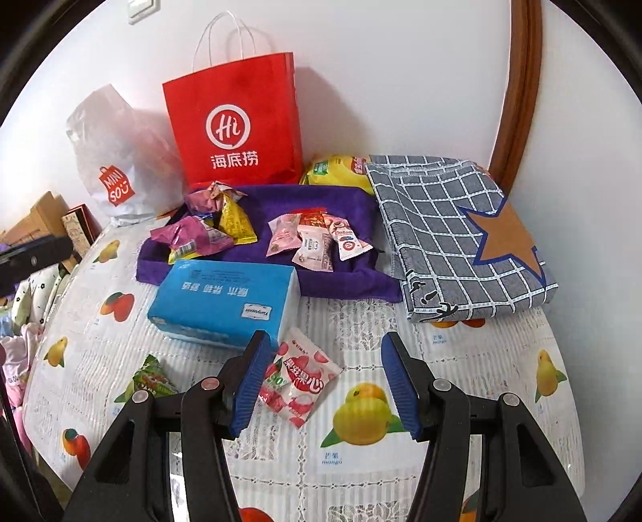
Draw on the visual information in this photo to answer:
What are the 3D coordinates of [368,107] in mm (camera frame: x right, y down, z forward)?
(85, -329, 406)

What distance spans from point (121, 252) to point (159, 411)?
465mm

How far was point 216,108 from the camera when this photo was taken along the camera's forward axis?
0.310m

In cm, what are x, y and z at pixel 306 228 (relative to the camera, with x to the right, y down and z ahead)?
(-2.7, -6.2, 33.9)

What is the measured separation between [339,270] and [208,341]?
0.178 metres

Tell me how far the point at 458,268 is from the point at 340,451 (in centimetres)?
25.2

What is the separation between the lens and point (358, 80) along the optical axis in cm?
36.6

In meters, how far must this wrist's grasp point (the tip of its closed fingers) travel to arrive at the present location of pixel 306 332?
0.138

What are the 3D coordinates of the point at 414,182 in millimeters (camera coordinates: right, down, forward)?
(160, -163, 406)

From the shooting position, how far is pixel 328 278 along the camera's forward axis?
271 mm

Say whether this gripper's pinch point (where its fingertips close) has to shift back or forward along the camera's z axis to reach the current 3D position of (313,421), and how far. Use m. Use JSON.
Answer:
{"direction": "forward", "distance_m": 0.068}

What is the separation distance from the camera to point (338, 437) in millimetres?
184

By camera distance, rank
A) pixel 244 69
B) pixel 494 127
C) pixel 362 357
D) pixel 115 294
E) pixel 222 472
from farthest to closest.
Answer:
pixel 494 127
pixel 115 294
pixel 244 69
pixel 362 357
pixel 222 472

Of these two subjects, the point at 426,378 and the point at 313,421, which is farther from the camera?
the point at 313,421

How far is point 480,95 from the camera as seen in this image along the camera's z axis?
0.347 metres

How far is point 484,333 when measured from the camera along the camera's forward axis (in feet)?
0.812

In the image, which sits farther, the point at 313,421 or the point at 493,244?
the point at 493,244

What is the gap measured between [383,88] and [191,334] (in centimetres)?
51.3

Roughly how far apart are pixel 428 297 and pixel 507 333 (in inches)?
5.20

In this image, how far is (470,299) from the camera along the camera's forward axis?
24.8 cm

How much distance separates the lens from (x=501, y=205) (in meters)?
0.350

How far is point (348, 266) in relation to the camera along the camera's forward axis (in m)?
0.289

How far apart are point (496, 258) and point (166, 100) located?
1.949 feet

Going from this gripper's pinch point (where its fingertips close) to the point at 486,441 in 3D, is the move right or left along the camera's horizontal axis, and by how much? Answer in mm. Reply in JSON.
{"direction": "right", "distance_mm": 54}

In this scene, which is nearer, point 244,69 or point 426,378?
point 426,378

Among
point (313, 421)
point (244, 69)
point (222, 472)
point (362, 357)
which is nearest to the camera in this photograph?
point (222, 472)

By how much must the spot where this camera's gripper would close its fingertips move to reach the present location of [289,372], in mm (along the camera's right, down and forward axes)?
(-31, 47, 67)
